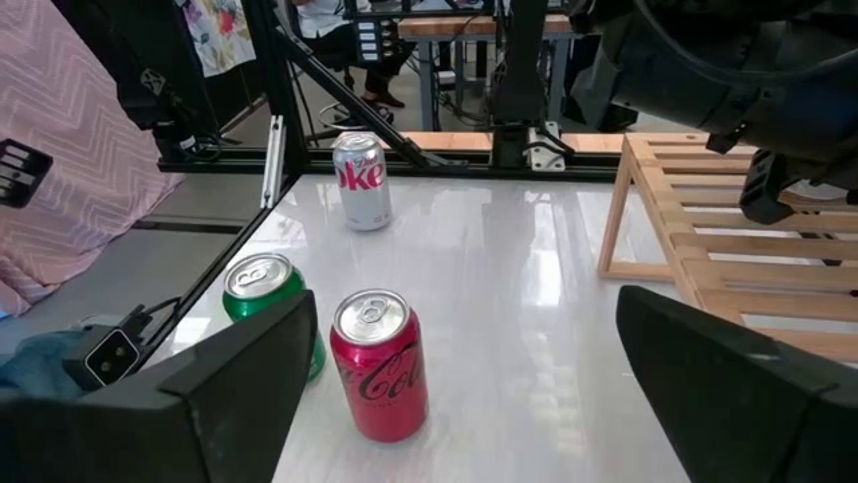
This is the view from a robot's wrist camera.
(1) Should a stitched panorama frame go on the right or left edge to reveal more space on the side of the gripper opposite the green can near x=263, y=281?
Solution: Right.
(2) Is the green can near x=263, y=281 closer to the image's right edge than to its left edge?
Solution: No.
